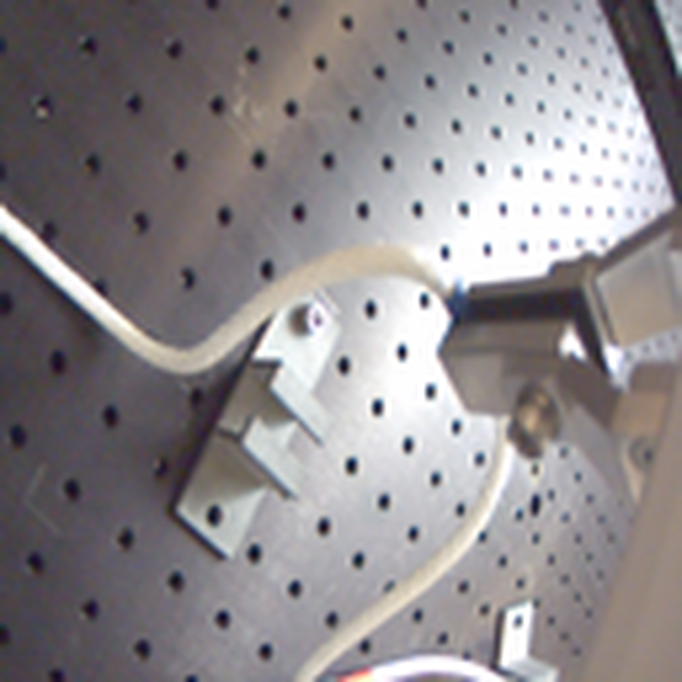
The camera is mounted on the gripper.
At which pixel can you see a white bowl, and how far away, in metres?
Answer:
no white bowl in this image
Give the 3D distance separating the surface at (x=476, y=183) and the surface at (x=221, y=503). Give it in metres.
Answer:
0.192
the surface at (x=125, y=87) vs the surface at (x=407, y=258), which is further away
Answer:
surface at (x=125, y=87)
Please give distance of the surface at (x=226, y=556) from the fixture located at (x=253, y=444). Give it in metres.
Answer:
0.046
